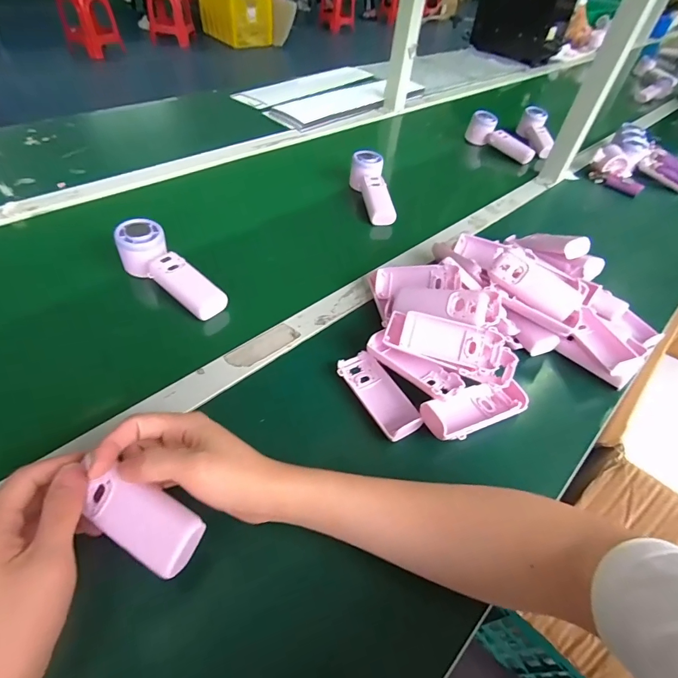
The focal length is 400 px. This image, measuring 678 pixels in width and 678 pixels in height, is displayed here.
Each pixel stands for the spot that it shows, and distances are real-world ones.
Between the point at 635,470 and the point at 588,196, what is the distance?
631mm

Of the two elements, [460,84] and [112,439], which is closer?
[112,439]

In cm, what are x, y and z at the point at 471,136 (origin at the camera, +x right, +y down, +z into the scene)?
(30.8, -47.0, 92.7)

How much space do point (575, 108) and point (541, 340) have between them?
0.537 meters

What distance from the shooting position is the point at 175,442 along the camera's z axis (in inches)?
11.94

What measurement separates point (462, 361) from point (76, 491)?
0.359m

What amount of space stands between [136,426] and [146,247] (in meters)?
0.277

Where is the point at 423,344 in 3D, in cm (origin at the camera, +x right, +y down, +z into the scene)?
(9.2, 0.6, 43.5)

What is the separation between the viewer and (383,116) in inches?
38.24

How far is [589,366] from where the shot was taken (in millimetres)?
473

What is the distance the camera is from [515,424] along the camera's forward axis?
0.481 meters

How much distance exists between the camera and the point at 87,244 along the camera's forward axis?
2.528 feet

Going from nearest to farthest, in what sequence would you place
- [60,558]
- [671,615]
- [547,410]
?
[671,615] < [60,558] < [547,410]

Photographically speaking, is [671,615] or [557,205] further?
[557,205]

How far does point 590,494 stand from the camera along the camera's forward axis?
42.6 centimetres

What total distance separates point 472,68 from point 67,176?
1.276 m

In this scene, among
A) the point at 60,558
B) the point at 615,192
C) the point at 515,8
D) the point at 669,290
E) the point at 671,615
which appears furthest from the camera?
the point at 515,8

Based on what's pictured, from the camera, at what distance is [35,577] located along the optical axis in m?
0.239

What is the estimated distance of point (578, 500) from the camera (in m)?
0.430

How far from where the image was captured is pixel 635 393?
46.1 centimetres

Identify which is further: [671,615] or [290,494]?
[290,494]

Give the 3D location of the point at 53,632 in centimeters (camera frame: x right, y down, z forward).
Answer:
(-17.4, 17.9, 24.3)

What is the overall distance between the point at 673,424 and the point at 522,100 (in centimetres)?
139.0
